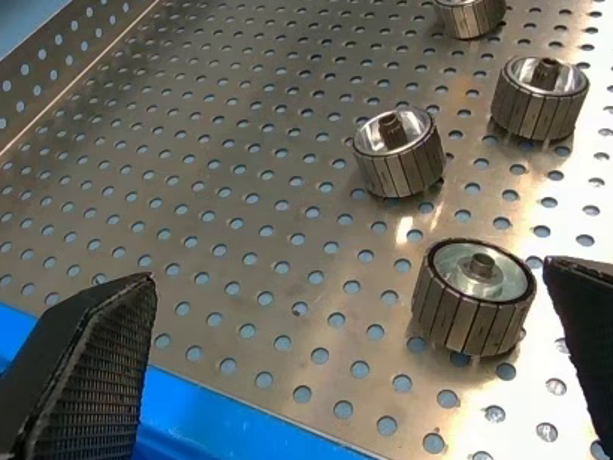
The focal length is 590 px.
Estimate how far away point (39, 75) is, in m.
0.366
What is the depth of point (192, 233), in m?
0.270
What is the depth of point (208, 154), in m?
0.306
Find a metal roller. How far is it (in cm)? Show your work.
Position in the image: (474, 293)
Edge pixels: (417, 279), (525, 314)
Size in the image = sqrt((525 - 417)^2 + (314 - 279)^2) = 114 px
Physical size: about 3.6 cm
Depth = focal length * physical size / size in the image = 590 * 3.6 / 114 = 18.6 cm
